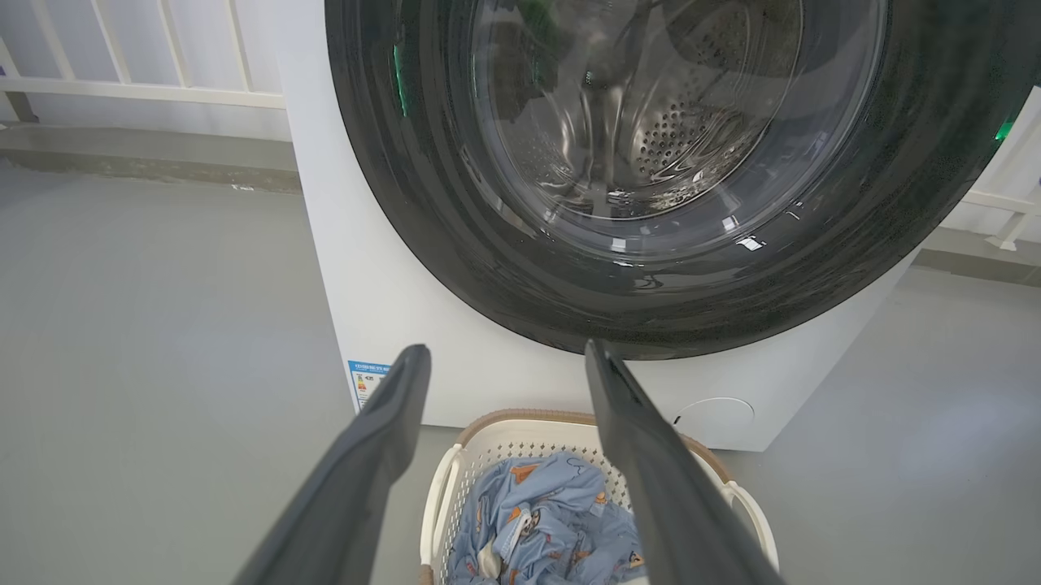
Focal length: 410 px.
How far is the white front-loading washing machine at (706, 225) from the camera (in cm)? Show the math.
Physical size ≈ 50.3 cm
Edges: (311, 225), (936, 225)
Apparent size = 936 - 311 = 625 px
Depth = focal length × physical size / apparent size = 410 × 50.3 / 625 = 33.0 cm
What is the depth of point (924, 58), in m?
0.250
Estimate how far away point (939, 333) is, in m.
0.859
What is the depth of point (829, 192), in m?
0.312
